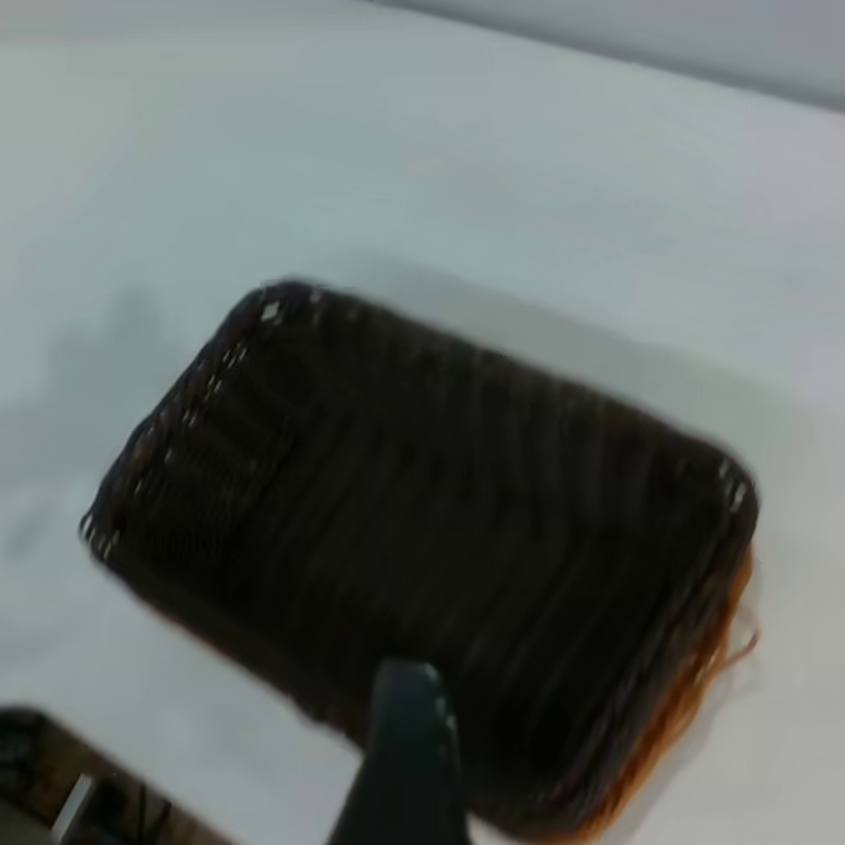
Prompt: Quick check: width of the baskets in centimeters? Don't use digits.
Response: Twenty centimetres.

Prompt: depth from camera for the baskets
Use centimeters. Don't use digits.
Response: Sixty-four centimetres.

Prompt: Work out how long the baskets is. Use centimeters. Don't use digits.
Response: Thirty-two centimetres.

